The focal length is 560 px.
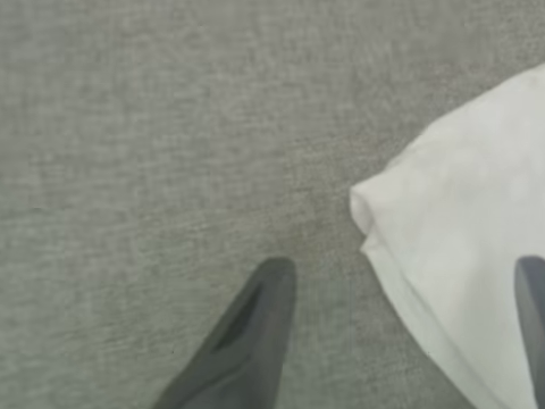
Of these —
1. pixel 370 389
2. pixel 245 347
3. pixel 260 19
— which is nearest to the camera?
pixel 245 347

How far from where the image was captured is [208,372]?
0.256 feet

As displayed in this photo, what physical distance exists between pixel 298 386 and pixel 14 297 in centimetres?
6.0

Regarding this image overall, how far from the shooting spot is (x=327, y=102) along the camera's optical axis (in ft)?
0.449

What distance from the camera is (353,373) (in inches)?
4.69

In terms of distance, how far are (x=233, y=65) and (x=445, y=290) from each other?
0.241ft

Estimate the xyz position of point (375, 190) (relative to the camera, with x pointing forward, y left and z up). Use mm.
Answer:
(126, -23, 3)

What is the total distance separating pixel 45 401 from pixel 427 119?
0.102m

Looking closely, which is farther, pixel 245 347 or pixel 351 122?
pixel 351 122

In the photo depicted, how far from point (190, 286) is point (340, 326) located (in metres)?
0.033

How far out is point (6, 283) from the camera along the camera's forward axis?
129mm

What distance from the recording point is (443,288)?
0.121 meters

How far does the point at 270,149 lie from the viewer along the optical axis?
0.134 meters

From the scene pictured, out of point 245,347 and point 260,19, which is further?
point 260,19

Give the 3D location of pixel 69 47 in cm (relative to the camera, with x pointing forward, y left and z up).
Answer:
(14.5, 4.5, 3.6)

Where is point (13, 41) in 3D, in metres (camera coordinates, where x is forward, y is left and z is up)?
(0.146, 0.058, 0.037)

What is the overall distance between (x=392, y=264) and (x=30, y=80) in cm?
9.1

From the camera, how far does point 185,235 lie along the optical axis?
0.425 feet

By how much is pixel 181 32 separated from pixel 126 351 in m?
0.075

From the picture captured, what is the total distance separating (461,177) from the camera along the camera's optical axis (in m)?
0.130

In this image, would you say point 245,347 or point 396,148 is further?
point 396,148

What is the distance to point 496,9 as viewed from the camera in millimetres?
143

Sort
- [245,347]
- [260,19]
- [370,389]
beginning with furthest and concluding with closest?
1. [260,19]
2. [370,389]
3. [245,347]
